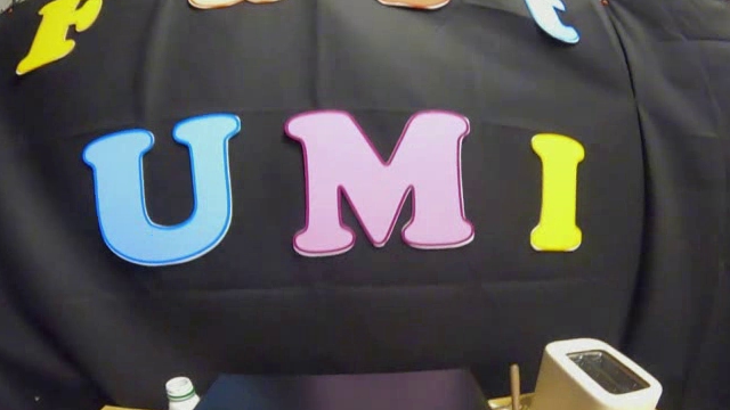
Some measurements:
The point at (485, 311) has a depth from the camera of 27.3 inches.
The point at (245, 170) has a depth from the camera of 25.2 inches.
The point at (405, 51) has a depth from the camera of 27.8 inches.
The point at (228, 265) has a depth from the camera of 24.4 inches.
